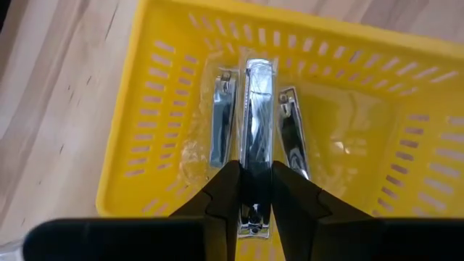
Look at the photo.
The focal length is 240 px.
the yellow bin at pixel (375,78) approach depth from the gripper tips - 18 millimetres.
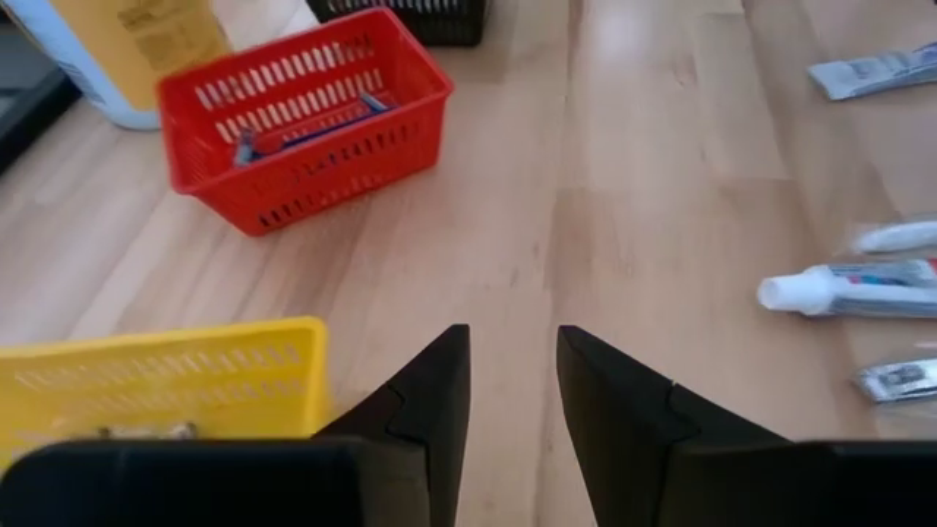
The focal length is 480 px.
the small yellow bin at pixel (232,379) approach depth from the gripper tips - 72 millimetres.
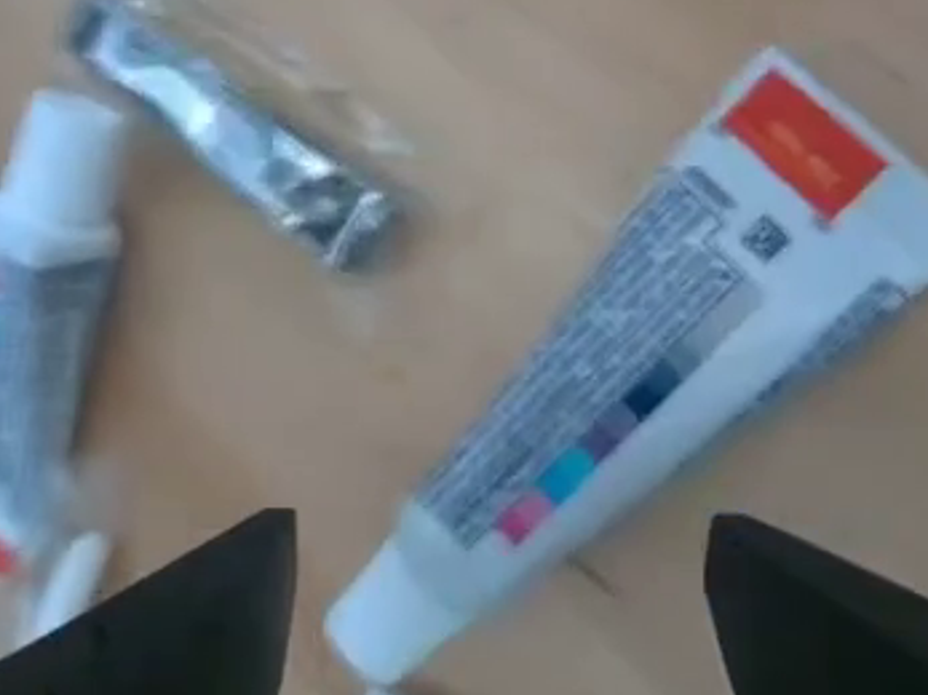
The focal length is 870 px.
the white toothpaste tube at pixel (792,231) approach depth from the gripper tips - 19 millimetres.
